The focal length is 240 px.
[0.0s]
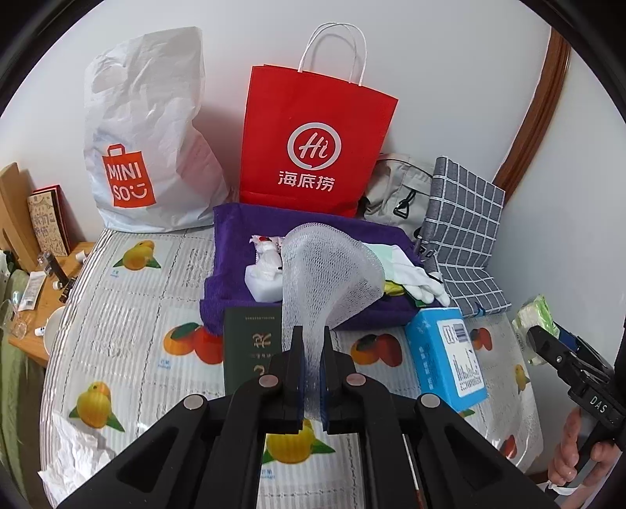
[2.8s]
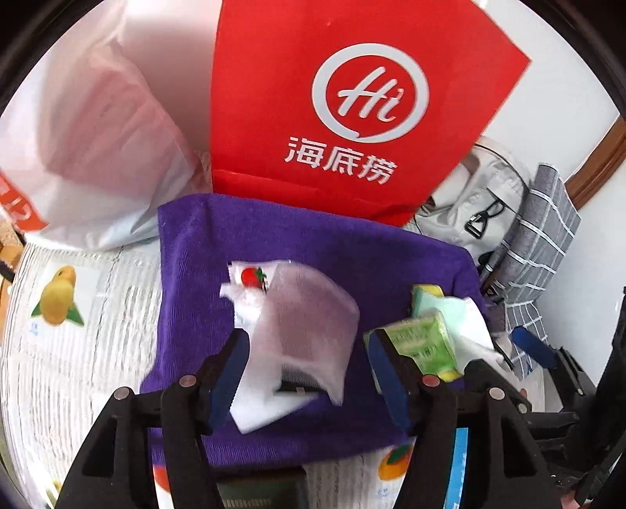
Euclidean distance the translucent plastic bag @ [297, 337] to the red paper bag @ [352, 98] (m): 0.171
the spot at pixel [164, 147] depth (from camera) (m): 0.151
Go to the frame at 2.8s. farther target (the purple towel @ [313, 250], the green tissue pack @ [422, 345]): purple towel
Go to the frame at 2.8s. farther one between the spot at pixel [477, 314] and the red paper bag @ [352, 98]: spot at pixel [477, 314]
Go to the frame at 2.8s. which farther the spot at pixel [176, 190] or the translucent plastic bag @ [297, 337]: spot at pixel [176, 190]
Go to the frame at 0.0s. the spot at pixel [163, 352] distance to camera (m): 0.245
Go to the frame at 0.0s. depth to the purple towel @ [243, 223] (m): 0.374
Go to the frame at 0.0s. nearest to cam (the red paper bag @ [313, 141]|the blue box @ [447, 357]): blue box
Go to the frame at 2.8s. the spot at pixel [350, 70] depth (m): 0.114
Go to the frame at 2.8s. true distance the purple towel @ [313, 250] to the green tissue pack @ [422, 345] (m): 0.132
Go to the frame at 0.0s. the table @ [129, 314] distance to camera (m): 0.258
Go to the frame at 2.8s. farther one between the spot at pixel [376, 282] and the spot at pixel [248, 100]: spot at pixel [376, 282]
